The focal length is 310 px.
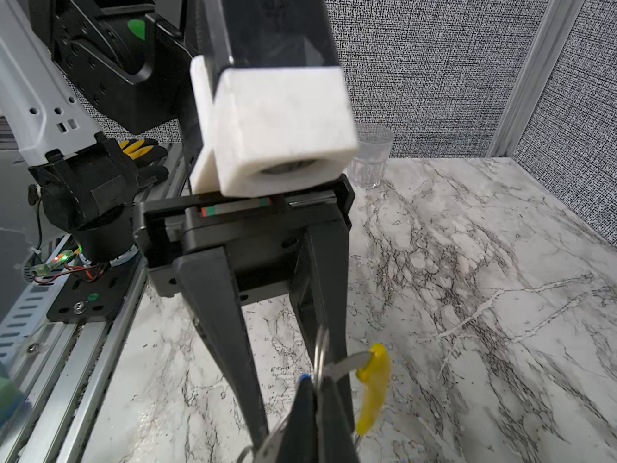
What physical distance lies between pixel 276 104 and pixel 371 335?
0.33 metres

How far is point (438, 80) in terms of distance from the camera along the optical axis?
0.65 m

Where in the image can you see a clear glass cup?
(369, 164)

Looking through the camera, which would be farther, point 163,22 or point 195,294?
point 163,22

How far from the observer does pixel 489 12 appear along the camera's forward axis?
577 mm

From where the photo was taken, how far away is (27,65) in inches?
11.26

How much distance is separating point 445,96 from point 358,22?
0.25m

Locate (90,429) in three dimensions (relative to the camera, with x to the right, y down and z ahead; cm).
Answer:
(-19.4, 16.5, 29.1)

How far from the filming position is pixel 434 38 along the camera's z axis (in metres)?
0.60

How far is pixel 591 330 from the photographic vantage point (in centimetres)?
37.2

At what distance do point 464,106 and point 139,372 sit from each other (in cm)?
75.7

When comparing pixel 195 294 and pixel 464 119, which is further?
pixel 464 119

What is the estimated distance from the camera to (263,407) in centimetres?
12.0

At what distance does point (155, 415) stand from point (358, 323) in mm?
219

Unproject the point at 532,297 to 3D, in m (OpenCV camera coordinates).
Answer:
(0.297, 0.082, 0.405)

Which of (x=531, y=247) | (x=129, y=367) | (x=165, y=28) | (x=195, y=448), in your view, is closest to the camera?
(x=165, y=28)

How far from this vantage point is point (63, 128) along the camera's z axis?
0.32 metres

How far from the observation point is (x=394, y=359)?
1.115 feet
